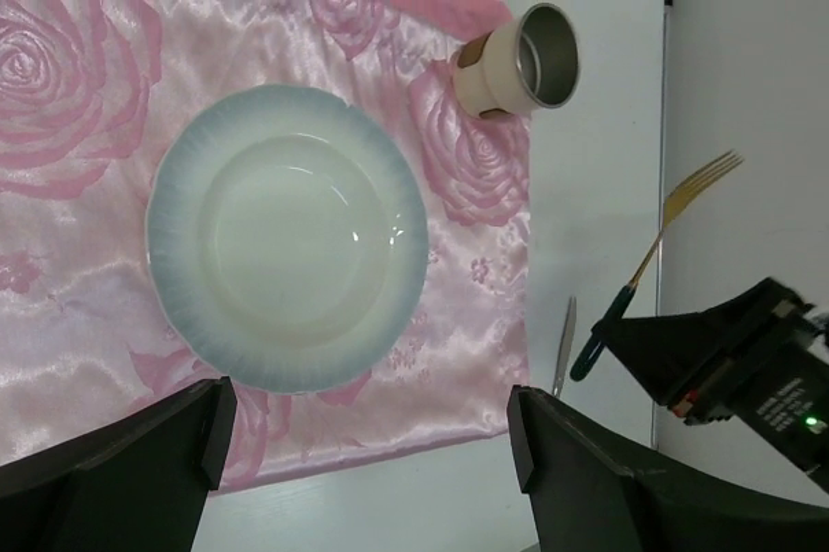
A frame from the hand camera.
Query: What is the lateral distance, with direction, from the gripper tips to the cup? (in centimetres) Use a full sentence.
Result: The left/right displacement of the cup relative to the tool tip is 10.2 cm to the right.
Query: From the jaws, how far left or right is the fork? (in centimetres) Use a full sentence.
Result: The left/right gap between the gripper fingers and the fork measures 17.9 cm to the right.
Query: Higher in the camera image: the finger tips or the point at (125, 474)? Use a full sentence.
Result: In the camera image, the finger tips appear higher than the point at (125, 474).
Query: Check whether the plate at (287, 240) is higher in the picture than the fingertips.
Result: Yes.
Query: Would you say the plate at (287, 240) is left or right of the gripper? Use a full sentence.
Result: Aligning the TCP with the plate requires a shift to the left.
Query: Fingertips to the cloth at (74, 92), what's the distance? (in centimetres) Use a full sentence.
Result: The separation between the fingertips and the cloth measures 28.8 cm.
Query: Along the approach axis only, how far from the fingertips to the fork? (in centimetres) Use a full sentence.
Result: The remaining forward travel before the fingers are even with the fork is 19.8 cm.
